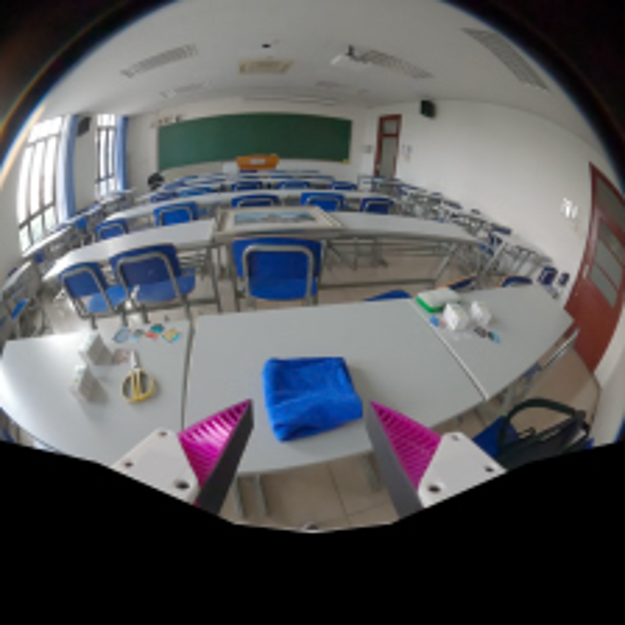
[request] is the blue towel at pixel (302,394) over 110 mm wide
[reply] yes
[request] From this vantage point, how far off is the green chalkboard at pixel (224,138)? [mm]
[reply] Somewhere near 5033 mm.
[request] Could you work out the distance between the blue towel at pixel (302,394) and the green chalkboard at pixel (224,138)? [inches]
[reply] Somewhere around 280.1 in.
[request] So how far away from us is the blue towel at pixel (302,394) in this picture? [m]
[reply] Estimated at 0.398 m.
